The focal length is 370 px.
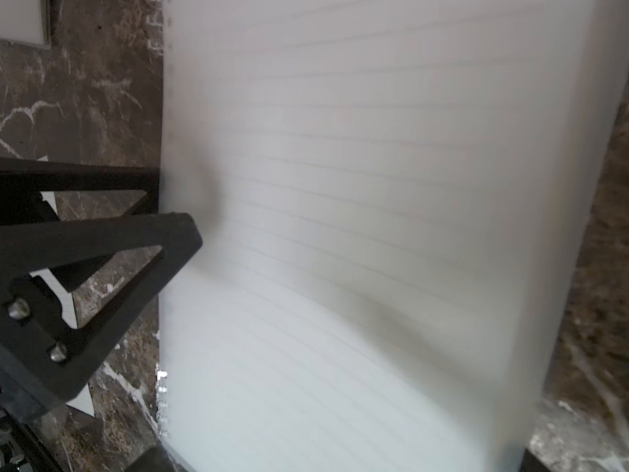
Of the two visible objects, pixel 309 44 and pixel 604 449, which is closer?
pixel 604 449

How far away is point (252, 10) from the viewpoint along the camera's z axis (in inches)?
5.79

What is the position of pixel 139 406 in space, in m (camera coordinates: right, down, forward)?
(-0.126, 0.116, 0.267)

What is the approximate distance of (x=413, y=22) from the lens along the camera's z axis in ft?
0.357

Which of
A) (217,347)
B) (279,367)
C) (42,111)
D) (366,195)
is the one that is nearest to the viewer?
(366,195)

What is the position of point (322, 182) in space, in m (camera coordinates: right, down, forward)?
(0.003, -0.018, 0.136)

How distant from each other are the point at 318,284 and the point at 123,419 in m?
0.234

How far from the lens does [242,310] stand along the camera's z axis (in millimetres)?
171

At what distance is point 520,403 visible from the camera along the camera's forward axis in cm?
11.1

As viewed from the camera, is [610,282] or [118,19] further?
[118,19]

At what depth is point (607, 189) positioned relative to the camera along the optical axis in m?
0.094

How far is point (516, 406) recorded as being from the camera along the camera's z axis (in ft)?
0.366

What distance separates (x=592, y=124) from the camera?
0.095m

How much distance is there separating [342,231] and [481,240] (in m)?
0.047

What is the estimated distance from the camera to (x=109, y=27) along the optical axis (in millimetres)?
231

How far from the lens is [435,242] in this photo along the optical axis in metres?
0.118

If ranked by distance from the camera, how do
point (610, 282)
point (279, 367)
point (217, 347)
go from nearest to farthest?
1. point (610, 282)
2. point (279, 367)
3. point (217, 347)

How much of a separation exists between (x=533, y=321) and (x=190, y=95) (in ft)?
0.561

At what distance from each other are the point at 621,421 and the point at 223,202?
6.34 inches

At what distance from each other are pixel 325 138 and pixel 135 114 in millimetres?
146

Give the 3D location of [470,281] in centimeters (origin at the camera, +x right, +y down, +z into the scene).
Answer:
(5.0, 1.4, 11.5)

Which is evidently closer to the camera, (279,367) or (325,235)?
(325,235)
